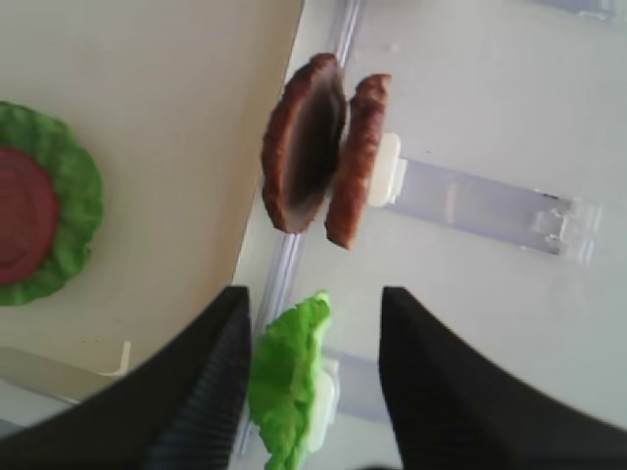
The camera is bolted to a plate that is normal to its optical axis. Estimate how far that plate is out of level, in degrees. 3
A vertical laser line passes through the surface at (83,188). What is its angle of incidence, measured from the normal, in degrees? 3
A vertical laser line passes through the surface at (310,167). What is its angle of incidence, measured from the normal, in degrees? 77
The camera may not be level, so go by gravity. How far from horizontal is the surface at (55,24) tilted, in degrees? 1
